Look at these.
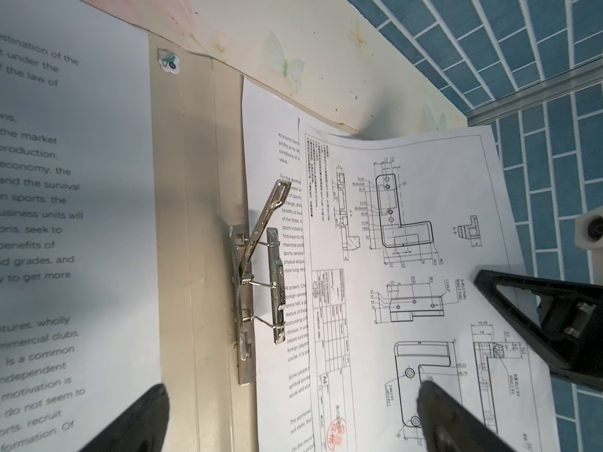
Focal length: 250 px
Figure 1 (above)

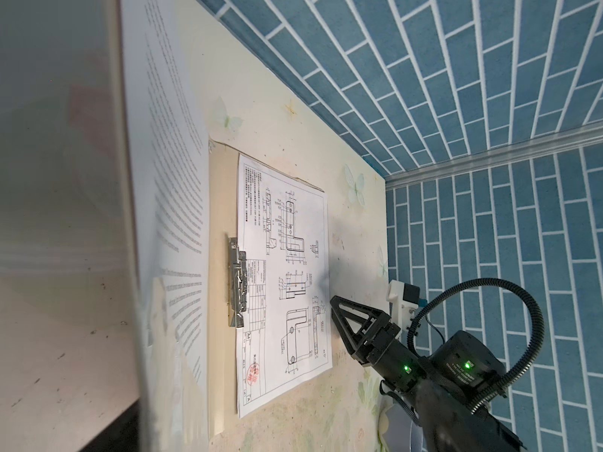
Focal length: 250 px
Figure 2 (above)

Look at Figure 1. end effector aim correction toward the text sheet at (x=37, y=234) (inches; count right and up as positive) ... [-4.4, 1.7]
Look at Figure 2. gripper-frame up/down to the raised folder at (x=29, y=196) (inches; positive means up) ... 1.5
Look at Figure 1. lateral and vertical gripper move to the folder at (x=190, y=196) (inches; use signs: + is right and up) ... [-2.4, 1.7]
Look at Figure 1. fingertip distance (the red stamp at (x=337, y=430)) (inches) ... 6.8
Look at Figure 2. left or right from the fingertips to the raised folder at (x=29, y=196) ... left
